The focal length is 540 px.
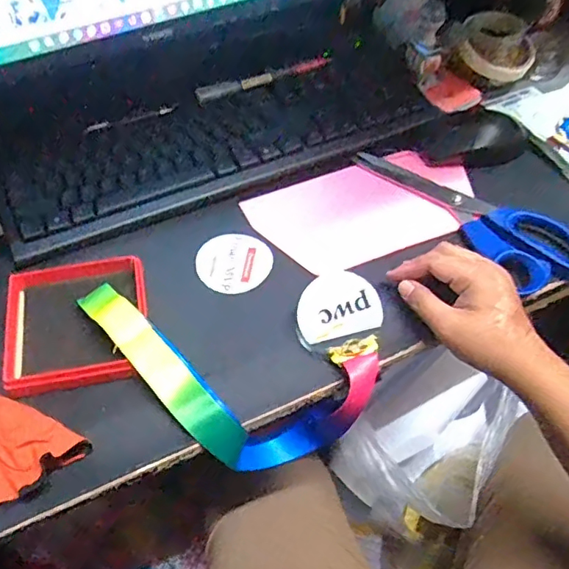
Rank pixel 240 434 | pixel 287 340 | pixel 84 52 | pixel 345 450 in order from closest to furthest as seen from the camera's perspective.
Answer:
1. pixel 240 434
2. pixel 287 340
3. pixel 84 52
4. pixel 345 450

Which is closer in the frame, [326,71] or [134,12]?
[134,12]

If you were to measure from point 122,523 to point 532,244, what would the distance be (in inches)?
24.33

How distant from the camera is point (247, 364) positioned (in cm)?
43.6

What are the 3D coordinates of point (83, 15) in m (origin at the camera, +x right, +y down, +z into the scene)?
(-0.186, -0.241, 0.523)

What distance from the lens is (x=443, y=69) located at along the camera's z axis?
650mm

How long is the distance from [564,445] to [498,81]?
16.44 inches

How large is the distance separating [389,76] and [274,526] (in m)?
0.49

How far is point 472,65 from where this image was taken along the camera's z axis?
0.64 meters

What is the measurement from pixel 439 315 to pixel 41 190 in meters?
0.38

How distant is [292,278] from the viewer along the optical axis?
1.585 ft

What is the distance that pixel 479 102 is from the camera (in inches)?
25.37

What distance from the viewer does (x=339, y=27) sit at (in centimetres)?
64.7

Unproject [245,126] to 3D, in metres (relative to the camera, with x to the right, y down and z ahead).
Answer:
(-0.041, -0.157, 0.579)

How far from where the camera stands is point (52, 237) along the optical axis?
492 millimetres

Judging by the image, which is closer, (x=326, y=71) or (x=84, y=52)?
(x=84, y=52)

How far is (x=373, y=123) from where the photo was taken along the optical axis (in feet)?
1.98

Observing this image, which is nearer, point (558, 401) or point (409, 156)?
point (558, 401)

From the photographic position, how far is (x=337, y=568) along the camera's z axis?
0.50 meters

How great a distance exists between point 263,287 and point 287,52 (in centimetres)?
29.8

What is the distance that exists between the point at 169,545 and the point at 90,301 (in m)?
0.46

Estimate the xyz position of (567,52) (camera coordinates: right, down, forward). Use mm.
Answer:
(337, -271, 707)

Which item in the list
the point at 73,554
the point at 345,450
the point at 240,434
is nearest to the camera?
the point at 240,434
